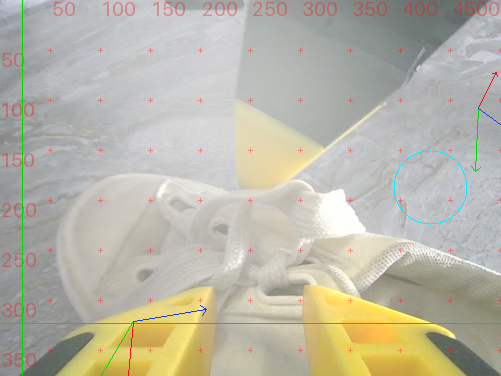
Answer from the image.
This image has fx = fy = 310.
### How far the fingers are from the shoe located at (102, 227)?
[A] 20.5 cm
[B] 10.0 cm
[B]

